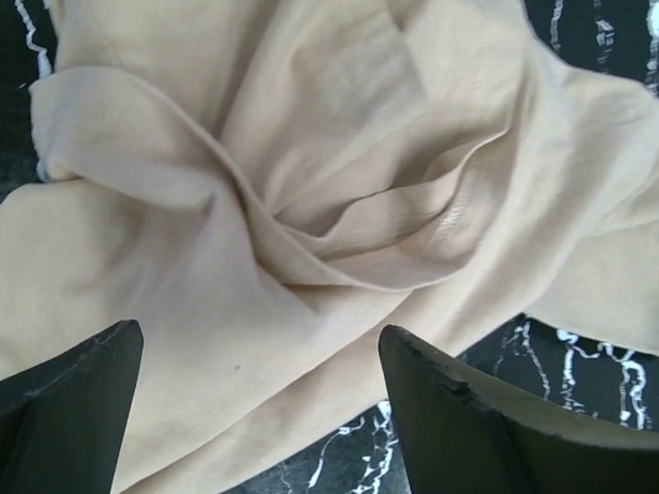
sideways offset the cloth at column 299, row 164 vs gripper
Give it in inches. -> right 0.6 inches
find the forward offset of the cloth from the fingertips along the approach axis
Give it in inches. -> 3.2 inches
